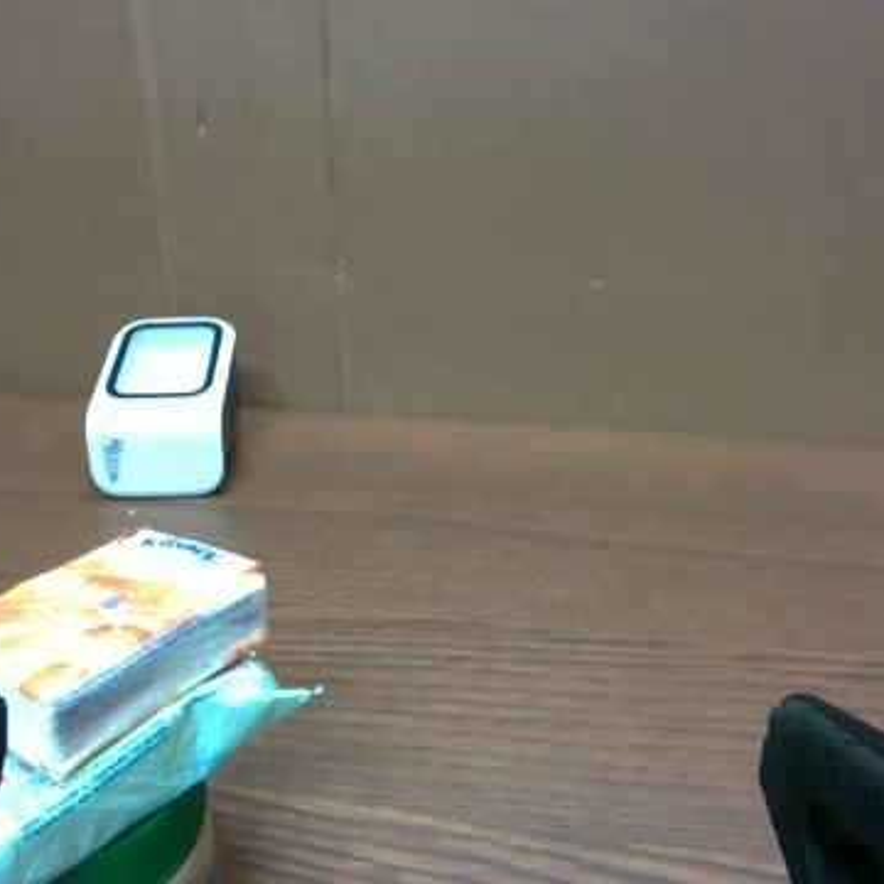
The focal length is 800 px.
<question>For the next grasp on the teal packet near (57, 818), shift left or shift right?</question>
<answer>Left.</answer>
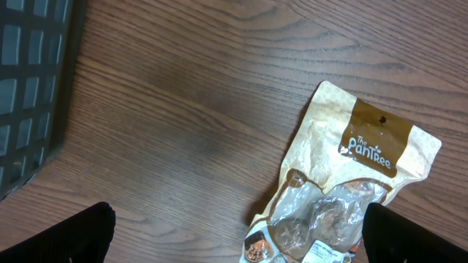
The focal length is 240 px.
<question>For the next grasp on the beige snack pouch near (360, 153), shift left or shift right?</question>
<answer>Right.</answer>
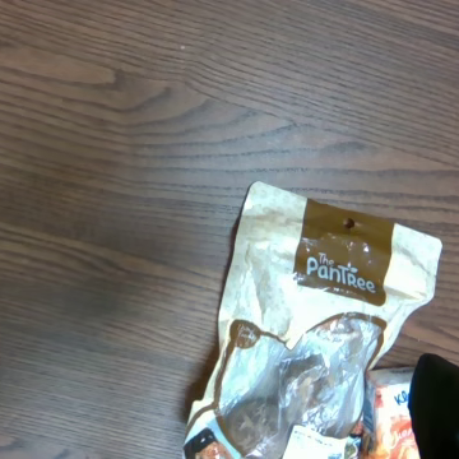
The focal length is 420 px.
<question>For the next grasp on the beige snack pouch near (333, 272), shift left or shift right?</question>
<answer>Right.</answer>
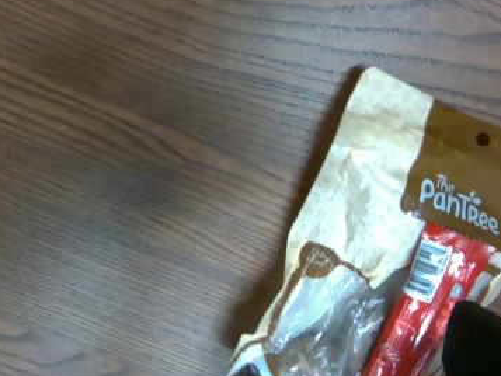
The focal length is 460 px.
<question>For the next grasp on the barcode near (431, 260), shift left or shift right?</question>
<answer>Right.</answer>
